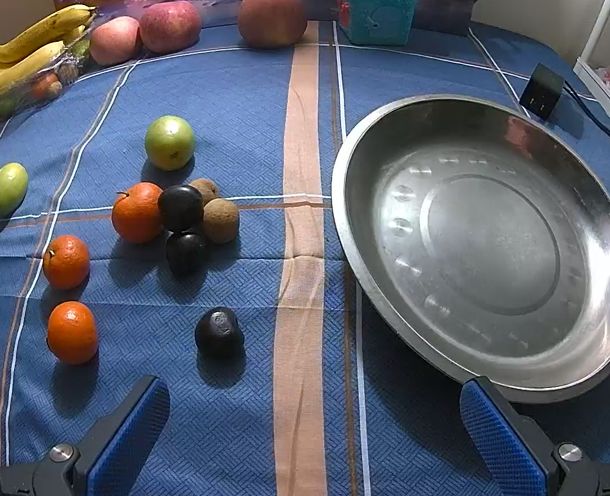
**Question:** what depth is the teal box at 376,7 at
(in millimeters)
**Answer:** 303 millimeters

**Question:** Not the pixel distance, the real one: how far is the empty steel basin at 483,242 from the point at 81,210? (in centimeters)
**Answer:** 30.0 centimeters

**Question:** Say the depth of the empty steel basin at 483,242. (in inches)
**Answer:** 8.4 inches

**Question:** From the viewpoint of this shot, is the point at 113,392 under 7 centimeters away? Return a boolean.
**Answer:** False

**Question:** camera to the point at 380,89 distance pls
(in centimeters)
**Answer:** 29.2 centimeters

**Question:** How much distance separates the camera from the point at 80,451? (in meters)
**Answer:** 0.059 meters

